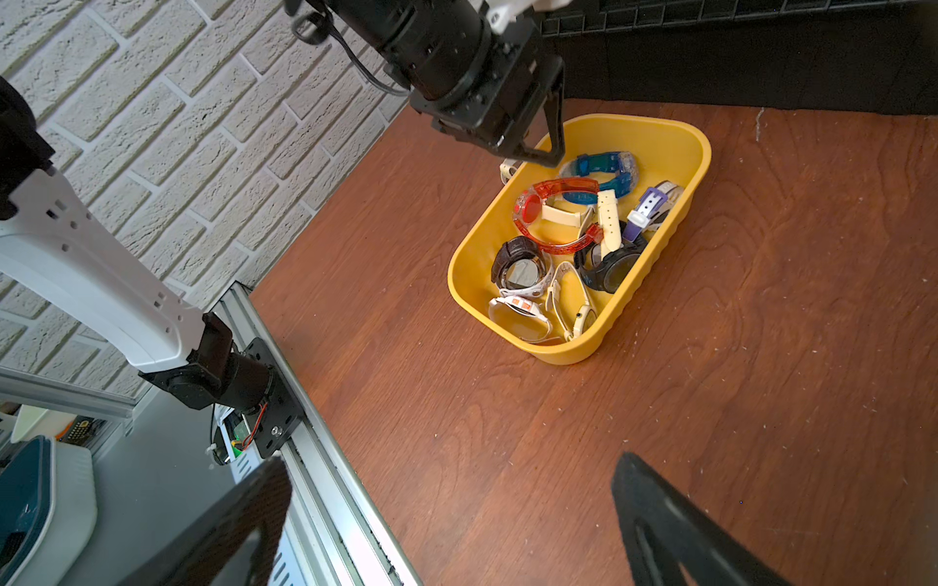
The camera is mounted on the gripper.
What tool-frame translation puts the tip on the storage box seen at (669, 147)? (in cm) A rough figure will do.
20 centimetres to the right / 6 centimetres up / 28 centimetres forward

